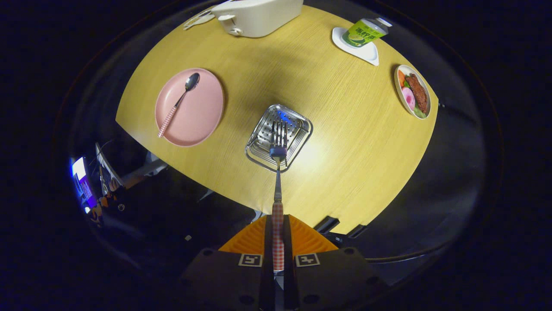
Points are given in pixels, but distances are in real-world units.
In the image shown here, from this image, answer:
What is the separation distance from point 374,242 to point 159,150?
85.5 cm

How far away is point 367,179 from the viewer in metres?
0.338

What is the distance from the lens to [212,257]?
5.8cm

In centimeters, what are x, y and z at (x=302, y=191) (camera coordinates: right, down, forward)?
(5.6, 8.8, 34.4)

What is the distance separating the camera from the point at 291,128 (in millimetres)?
270

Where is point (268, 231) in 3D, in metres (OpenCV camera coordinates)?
(-0.010, 0.068, 0.106)

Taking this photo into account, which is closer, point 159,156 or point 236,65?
point 236,65

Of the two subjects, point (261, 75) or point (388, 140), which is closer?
point (261, 75)

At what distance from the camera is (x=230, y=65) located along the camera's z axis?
0.235 m

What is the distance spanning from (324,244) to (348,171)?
28.5 centimetres

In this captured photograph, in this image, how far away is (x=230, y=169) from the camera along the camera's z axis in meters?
0.323

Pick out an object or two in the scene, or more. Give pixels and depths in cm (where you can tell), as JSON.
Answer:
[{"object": "spoon", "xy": [191, 82], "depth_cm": 23.3}, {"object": "wire cutlery holder", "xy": [297, 138]}, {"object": "round wooden table", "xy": [345, 142], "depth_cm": 30.1}, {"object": "pink plate", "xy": [202, 116], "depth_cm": 27.2}, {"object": "small white dish", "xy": [366, 51]}, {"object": "fork", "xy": [278, 172]}]

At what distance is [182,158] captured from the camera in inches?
12.32

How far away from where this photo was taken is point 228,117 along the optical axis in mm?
281

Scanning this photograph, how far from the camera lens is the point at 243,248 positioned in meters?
0.079

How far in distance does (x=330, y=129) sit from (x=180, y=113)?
360 mm

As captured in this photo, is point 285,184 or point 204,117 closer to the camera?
point 204,117

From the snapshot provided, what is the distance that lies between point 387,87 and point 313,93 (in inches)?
8.80
